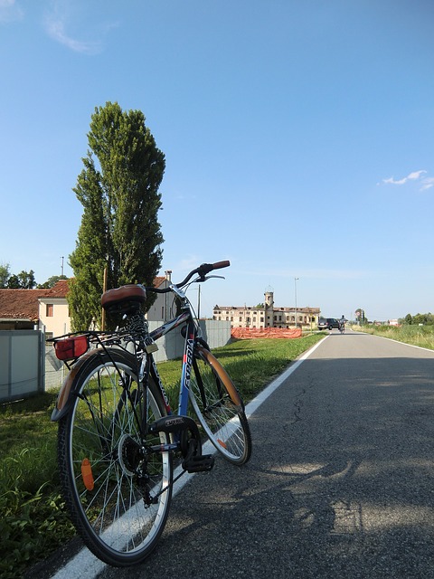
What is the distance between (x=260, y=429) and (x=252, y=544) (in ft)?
8.45

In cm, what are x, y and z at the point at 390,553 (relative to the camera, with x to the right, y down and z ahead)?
(84, 127, 220)

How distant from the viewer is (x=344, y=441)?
434 cm

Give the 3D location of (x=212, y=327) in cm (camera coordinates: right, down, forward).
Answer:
(-39, 298, 3625)

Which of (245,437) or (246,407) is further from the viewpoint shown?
(246,407)

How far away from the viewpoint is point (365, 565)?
2.09 m

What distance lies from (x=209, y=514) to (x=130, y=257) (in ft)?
61.1

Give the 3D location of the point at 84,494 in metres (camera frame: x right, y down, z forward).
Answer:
(-0.63, 0.98, 2.18)

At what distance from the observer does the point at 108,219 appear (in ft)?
68.8

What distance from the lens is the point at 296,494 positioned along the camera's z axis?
2.99m

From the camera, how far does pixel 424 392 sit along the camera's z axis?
7.51 meters

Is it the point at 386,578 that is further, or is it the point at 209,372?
the point at 209,372

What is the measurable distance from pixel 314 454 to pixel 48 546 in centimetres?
231

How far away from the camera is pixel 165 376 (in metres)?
13.8

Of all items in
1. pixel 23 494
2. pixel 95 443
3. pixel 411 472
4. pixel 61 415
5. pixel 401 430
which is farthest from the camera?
pixel 401 430

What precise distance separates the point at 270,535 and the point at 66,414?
1.27m

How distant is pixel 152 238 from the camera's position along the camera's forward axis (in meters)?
21.2

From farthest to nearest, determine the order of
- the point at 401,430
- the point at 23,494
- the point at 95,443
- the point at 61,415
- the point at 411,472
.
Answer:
the point at 401,430, the point at 411,472, the point at 23,494, the point at 95,443, the point at 61,415

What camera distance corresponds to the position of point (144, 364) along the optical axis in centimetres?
261

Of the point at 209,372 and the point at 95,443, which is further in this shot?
the point at 209,372

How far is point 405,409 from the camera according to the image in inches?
238

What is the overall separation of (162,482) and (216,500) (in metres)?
0.56

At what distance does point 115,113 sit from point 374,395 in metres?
18.8
